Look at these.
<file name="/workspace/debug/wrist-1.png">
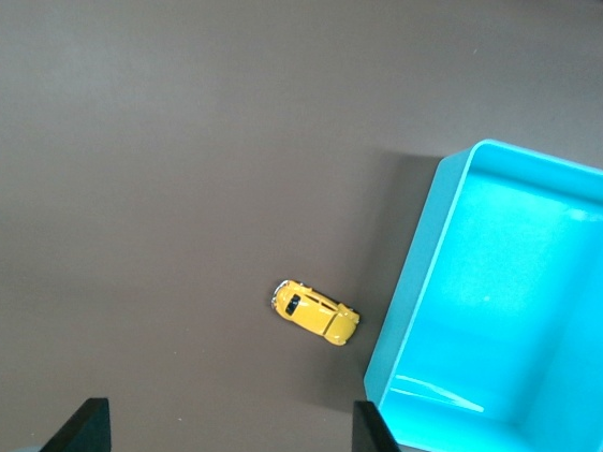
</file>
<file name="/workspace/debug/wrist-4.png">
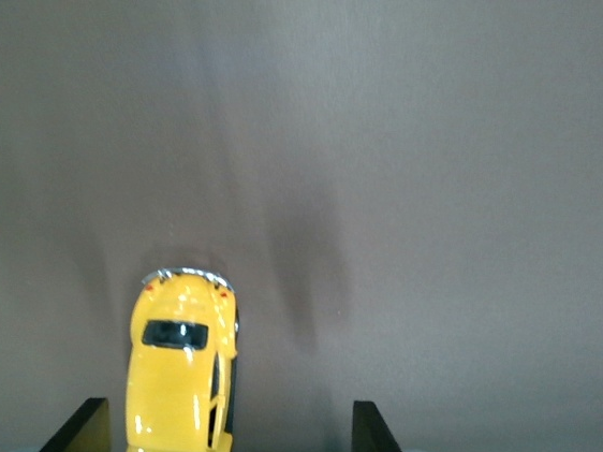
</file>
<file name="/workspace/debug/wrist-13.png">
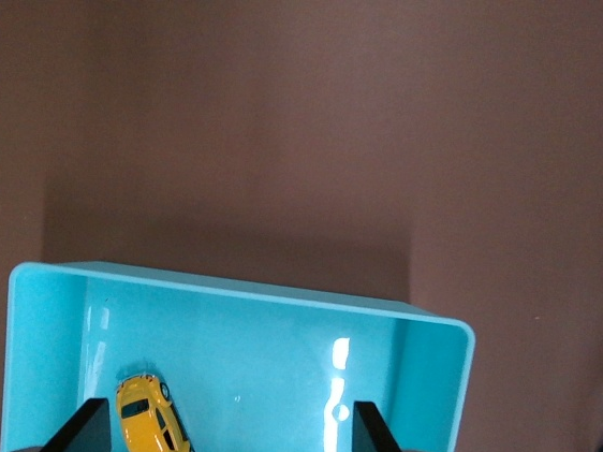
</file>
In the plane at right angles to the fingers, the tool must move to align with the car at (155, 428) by 8.1 centimeters to the left and 11.0 centimeters down.
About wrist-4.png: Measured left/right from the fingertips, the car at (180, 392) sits 2.1 centimeters to the left.
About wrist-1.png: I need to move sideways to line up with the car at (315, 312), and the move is 7.7 centimeters to the right.
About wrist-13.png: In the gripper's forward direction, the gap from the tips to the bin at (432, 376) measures 15.6 centimeters.
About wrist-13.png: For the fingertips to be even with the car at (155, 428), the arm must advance 18.6 centimeters.
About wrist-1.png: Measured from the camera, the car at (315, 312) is 49.2 centimeters away.
